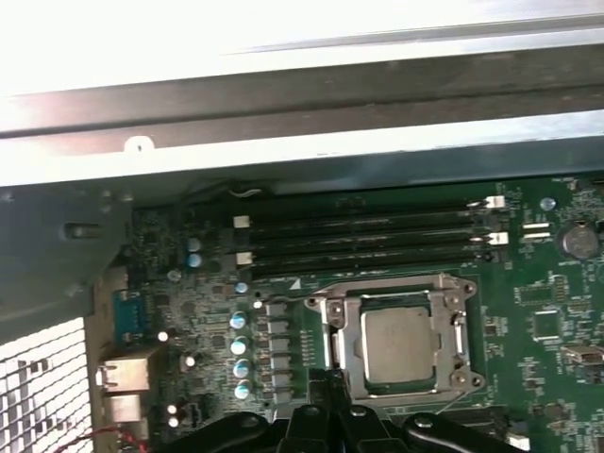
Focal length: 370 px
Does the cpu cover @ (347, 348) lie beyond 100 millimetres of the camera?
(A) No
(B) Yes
B
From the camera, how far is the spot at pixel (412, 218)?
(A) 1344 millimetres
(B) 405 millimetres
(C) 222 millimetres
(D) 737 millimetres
C
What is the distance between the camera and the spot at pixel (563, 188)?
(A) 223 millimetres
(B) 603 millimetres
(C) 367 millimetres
A
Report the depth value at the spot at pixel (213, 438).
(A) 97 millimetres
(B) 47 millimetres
A
